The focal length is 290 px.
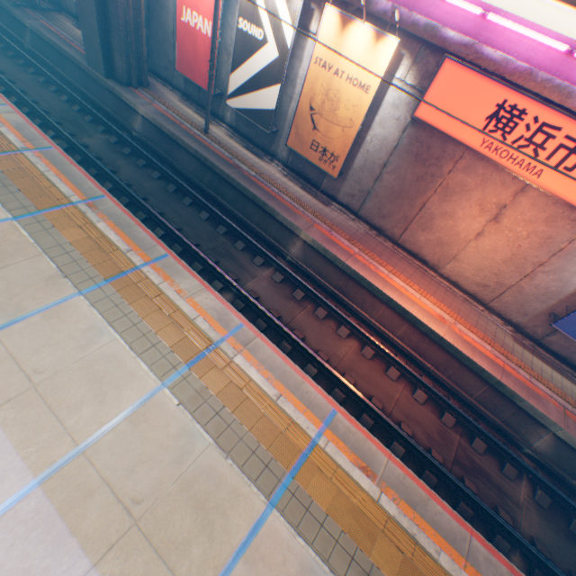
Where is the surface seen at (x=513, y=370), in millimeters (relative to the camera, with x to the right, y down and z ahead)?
(7284, 2661, 9305)

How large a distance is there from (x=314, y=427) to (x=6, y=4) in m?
27.2

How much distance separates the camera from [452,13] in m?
7.98

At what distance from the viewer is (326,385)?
27.5 ft

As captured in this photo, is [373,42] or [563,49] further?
[373,42]

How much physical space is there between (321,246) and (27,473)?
9.24 m

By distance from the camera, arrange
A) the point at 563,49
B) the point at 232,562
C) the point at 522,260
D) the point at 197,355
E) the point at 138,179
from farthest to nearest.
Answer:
the point at 138,179 → the point at 522,260 → the point at 563,49 → the point at 197,355 → the point at 232,562

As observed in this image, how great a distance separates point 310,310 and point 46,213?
8169 mm

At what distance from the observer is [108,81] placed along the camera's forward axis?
13.9 metres

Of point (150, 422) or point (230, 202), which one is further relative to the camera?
point (230, 202)

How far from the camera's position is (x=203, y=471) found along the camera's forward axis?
17.0 ft

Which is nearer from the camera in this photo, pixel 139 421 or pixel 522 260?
pixel 139 421

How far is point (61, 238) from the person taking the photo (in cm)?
746

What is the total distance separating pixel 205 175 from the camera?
12.5 meters

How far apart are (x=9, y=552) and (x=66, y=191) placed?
8415mm

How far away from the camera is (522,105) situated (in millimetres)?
7652

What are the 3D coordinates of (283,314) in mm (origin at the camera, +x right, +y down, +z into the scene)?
(-135, 883, 9578)

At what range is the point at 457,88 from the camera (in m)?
8.28

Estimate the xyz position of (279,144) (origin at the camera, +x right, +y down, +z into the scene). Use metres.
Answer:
(-0.38, -6.44, 12.91)

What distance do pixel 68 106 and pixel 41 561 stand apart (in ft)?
56.8

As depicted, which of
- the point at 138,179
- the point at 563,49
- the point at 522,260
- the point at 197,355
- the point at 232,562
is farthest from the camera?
the point at 138,179

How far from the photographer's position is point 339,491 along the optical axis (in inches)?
221

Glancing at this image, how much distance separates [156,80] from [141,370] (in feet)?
54.5
